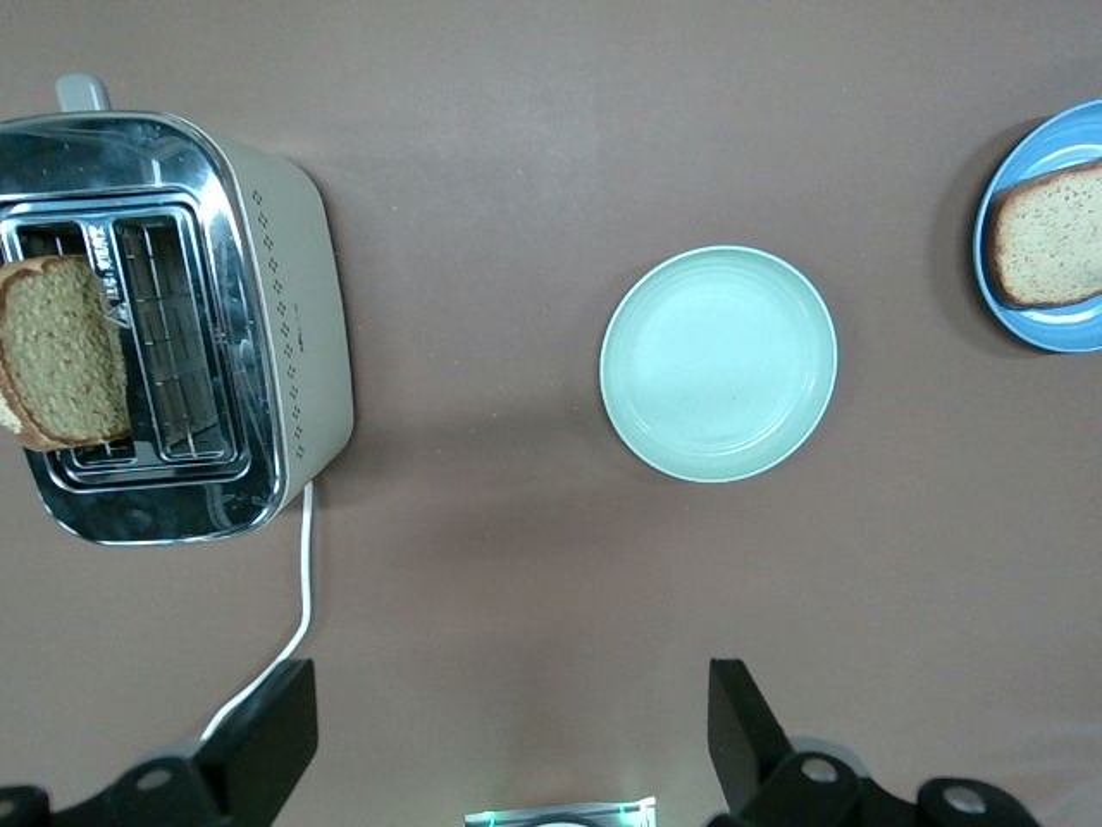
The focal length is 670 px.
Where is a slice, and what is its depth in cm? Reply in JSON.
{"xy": [62, 369], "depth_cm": 36.5}
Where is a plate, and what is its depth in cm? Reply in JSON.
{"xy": [720, 345], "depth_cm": 56.7}
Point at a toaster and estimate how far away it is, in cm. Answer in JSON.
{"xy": [200, 228], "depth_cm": 36.5}
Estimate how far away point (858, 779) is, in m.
0.101
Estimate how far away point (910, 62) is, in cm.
52.6
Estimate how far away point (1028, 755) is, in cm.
67.8
